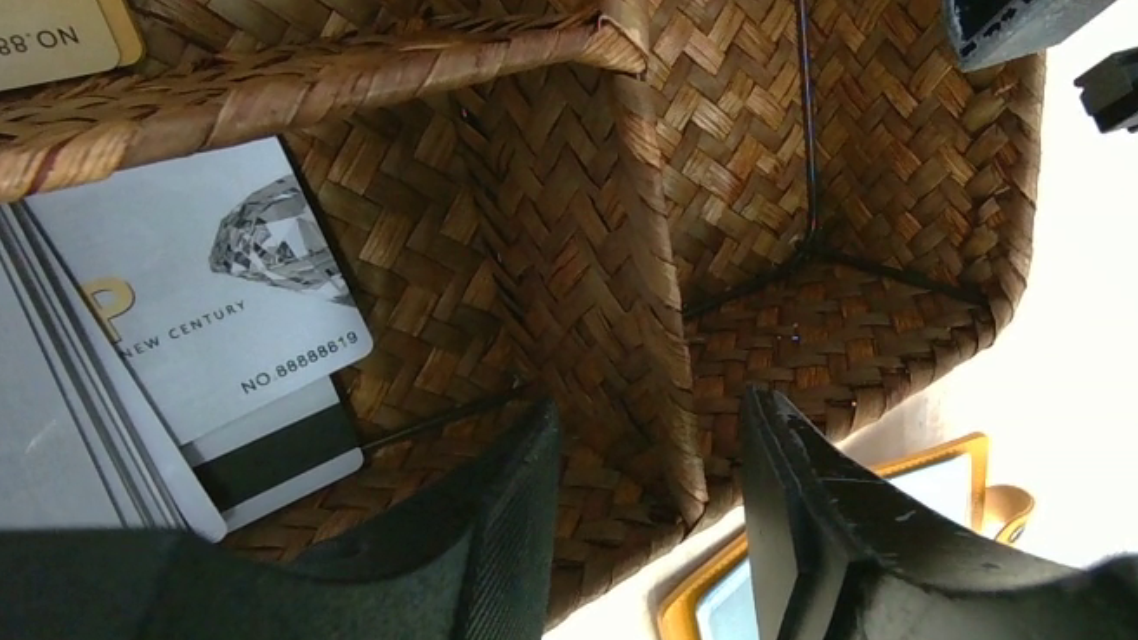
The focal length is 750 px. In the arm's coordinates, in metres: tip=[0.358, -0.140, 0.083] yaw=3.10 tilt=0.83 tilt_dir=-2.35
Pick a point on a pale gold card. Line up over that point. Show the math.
Pale gold card: pixel (13, 30)
Spot straight below the gripper: (661, 409)
Gap right in the image ≈ -0.090 m
Gap up in the image ≈ 0.070 m
Image right, in the arm's axes = (cos(yaw), sin(yaw)) = (cos(3.10), sin(3.10)) = (-0.999, 0.042)
Image up, in the arm's axes = (-sin(yaw), cos(yaw)) = (-0.042, -0.999)
Move = gap right * image right + gap up * image up = -0.090 * (-0.999, 0.042) + 0.070 * (-0.042, -0.999) = (0.087, -0.074) m
Goal = tip + move = (0.358, -0.140) + (0.087, -0.074) = (0.445, -0.214) m
Distance to move = sqrt(0.087^2 + (-0.074)^2) = 0.114 m
Lined up to begin with (within 0.02 m)? 0.114 >= 0.02, so no
